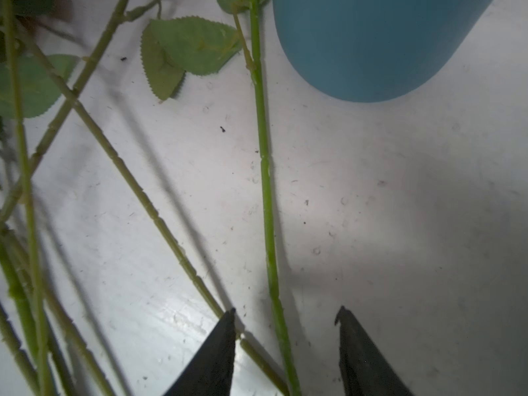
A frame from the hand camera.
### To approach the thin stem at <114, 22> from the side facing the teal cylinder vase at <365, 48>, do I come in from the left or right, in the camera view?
Right.

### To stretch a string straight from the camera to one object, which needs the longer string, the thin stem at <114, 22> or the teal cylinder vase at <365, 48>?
The thin stem.

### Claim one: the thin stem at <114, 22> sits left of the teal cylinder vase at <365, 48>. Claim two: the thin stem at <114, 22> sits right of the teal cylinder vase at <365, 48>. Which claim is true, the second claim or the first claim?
The first claim.

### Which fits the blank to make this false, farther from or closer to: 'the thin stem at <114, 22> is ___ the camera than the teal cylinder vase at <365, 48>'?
Closer to.

